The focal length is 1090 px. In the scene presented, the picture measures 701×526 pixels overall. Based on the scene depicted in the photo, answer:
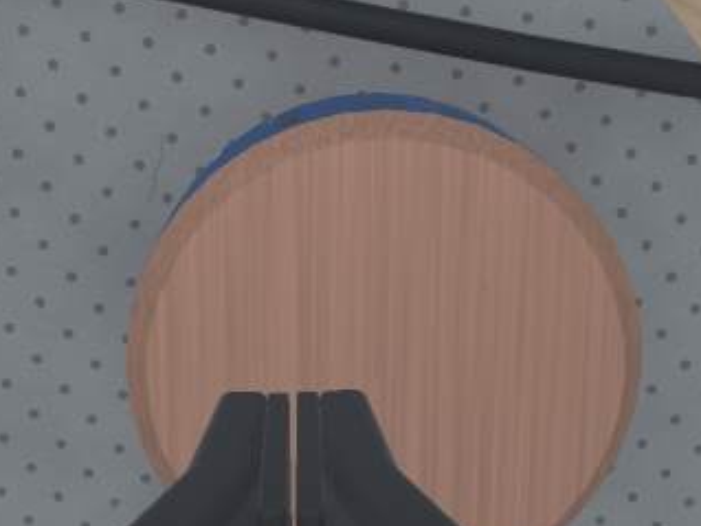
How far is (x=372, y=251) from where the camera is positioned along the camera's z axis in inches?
6.74

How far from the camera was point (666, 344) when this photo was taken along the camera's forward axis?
0.215 m

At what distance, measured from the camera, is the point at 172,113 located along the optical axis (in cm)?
19.9

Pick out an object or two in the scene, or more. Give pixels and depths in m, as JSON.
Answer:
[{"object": "can", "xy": [398, 309], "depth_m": 0.174}]

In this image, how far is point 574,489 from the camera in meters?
0.183

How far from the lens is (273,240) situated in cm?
17.0

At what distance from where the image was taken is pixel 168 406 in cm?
17.6
